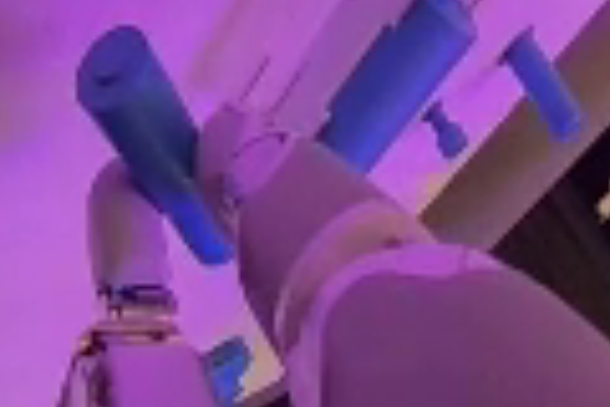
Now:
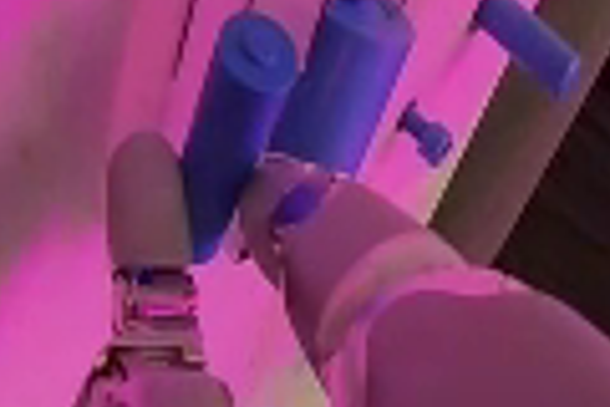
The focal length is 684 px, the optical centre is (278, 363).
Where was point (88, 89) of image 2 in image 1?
out of view
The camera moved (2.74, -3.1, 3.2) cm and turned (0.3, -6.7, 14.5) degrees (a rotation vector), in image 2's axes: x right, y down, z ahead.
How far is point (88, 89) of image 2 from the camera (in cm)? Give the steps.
Same point in image 1: out of view, so can't triangulate
Depth ≈ 12.3 cm
